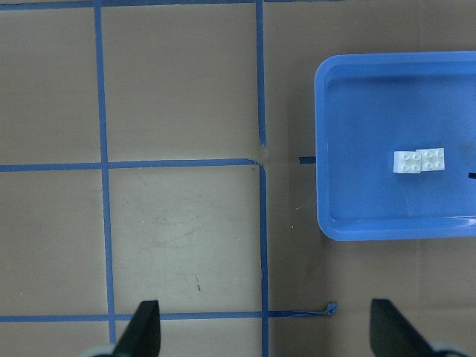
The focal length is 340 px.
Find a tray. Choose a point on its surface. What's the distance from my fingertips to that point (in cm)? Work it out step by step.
Where the fingertips would meet: at (266, 303), depth ≈ 16.0 cm
Tray: at (372, 111), depth ≈ 52.0 cm
Forward = object depth − fingertip depth = 52.0 − 16.0 = 36.0 cm
Right of the fingertips ≈ 18.7 cm
Down from the fingertips ≈ -16.0 cm
Straight-line distance = √(forward² + right² + down²) = √(36.0² + 18.7² + (-16.0)²) = 43.6 cm
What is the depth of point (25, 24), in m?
0.514
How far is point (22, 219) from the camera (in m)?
0.532
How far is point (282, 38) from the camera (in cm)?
51.4
